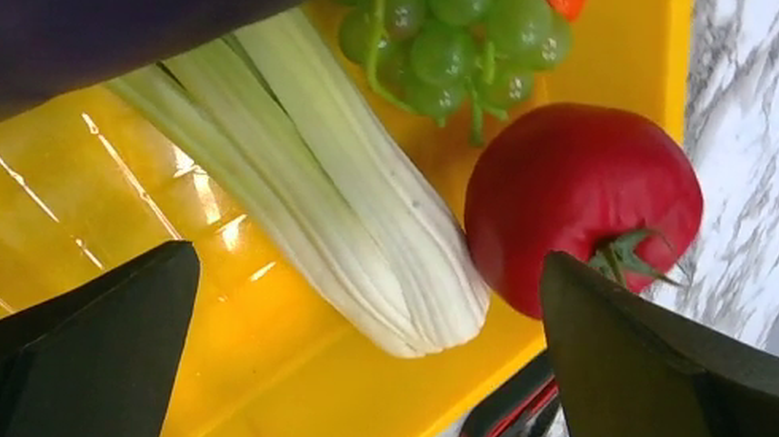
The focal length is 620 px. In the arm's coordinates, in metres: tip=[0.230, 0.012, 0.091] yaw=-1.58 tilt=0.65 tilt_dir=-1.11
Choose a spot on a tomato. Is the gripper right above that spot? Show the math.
Tomato: pixel (584, 181)
Going straight down, the gripper lands at: (279, 178)
Gap right in the image ≈ 0.083 m
Gap up in the image ≈ -0.009 m
Image right, in the arm's axes = (cos(yaw), sin(yaw)) = (cos(-1.58), sin(-1.58)) = (-0.009, -1.000)
Image up, in the arm's axes = (-sin(yaw), cos(yaw)) = (1.000, -0.009)
Move = gap right × image right + gap up × image up = 0.083 × (-0.009, -1.000) + (-0.009) × (1.000, -0.009) = (-0.010, -0.083) m
Target = tip + move = (0.230, 0.012) + (-0.010, -0.083) = (0.220, -0.071) m
Distance to move = √((-0.010)² + (-0.083)²) = 0.084 m
Lined up (within 0.02 m)? 0.084 ≥ 0.02, so no
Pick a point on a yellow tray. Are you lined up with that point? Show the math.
Yellow tray: pixel (291, 415)
Going straight down, the gripper lands at: (279, 178)
Gap right in the image ≈ -0.002 m
Gap up in the image ≈ -0.125 m
Image right, in the arm's axes = (cos(yaw), sin(yaw)) = (cos(-1.58), sin(-1.58)) = (-0.009, -1.000)
Image up, in the arm's axes = (-sin(yaw), cos(yaw)) = (1.000, -0.009)
Move = gap right × image right + gap up × image up = -0.002 × (-0.009, -1.000) + (-0.125) × (1.000, -0.009) = (-0.125, 0.003) m
Target = tip + move = (0.230, 0.012) + (-0.125, 0.003) = (0.105, 0.015) m
Distance to move = √((-0.125)² + 0.003²) = 0.125 m
Lined up (within 0.02 m)? 0.125 ≥ 0.02, so no
